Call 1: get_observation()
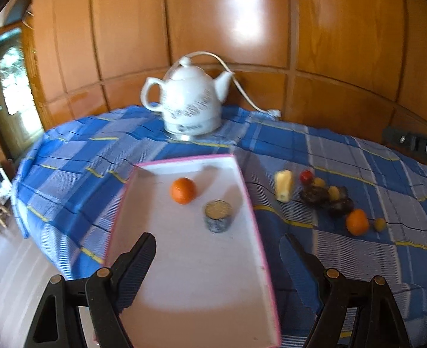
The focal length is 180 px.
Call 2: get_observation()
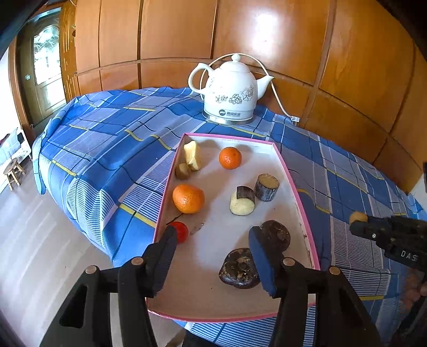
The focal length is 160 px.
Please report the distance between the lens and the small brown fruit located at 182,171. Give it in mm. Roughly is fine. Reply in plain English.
Its depth is about 244 mm.

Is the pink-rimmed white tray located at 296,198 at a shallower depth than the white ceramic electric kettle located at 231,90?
yes

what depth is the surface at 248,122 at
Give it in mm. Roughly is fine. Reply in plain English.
Approximately 435 mm.

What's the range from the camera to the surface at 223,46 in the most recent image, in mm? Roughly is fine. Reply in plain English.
426 mm.

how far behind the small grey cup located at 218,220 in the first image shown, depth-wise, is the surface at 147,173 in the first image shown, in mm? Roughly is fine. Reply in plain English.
About 110 mm further away.

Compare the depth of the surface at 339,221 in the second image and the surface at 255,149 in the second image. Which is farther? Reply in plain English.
The surface at 255,149 in the second image, by depth.

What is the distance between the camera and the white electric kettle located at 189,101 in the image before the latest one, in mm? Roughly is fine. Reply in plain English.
382 mm or so.

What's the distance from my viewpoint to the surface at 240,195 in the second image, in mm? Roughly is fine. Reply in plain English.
205 mm, roughly.

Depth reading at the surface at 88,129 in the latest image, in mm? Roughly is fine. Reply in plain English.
The camera is 374 mm from the surface at 88,129 in the latest image.

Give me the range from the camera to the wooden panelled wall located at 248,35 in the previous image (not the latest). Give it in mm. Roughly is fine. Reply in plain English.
Around 406 mm.

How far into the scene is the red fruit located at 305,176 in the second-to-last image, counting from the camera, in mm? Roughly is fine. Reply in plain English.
The red fruit located at 305,176 in the second-to-last image sits about 294 mm away.

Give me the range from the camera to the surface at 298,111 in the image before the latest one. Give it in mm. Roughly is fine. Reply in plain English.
Estimated at 502 mm.

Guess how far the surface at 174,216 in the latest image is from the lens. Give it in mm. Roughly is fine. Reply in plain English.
Somewhere near 208 mm.

